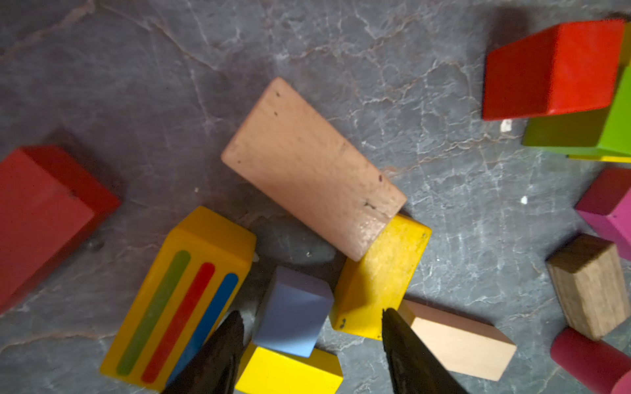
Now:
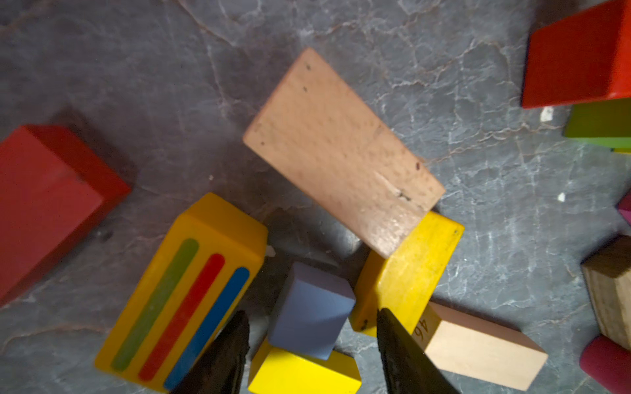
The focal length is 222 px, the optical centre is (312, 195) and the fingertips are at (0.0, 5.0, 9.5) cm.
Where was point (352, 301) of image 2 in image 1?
[331, 301]
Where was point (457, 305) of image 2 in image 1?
[433, 303]
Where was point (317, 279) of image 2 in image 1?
[297, 282]
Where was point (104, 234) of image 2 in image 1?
[95, 245]
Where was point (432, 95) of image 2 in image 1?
[399, 110]
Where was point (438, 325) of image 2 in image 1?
[412, 322]
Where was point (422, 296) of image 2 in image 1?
[395, 295]
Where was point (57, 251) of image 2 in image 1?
[50, 262]
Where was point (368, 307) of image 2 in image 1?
[346, 307]
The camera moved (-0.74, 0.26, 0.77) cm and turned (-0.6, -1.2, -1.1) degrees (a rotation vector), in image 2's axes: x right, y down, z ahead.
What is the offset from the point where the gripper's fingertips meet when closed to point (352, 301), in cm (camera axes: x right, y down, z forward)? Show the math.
Match in image 1: (331, 301)
Lens distortion: small
Without the rotation = (331, 301) rotated by (0.6, 1.2, 1.1) degrees = (334, 299)
Parallax in x = 334 - 352 = -18 px
Pixels from centre = 334 - 312 = 22 px
Depth = (focal length * move right - pixels from centre * move ahead) / parallax = (222 * (-0.74) - 22 * 0.77) / (-18) = (-164.28 - 16.94) / (-18) = -181.22 / (-18) = 10.1 cm
Right of the camera: about 1.8 cm
Down from the camera: about 4.5 cm
Offset = (right, down, depth) - fingertips = (1.8, 4.5, 10.1) - (0.0, 5.0, 9.5) = (1.8, -0.5, 0.6) cm
Between the fingers? maybe
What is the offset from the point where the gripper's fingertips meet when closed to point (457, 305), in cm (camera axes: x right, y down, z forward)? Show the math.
Match in image 1: (433, 303)
Lens distortion: small
Without the rotation = (433, 303) rotated by (0.6, 1.2, 1.1) degrees = (436, 304)
Parallax in x = 436 - 457 = -21 px
Pixels from centre = 436 - 312 = 124 px
Depth = (focal length * move right - pixels from centre * move ahead) / parallax = (222 * (-0.74) - 124 * 0.77) / (-21) = (-164.28 - 95.48) / (-21) = -259.76 / (-21) = 12.4 cm
Right of the camera: about 8.1 cm
Down from the camera: about 5.8 cm
Offset = (right, down, depth) - fingertips = (8.1, 5.8, 12.4) - (0.0, 5.0, 9.5) = (8.1, 0.8, 2.9) cm
Between the fingers? no
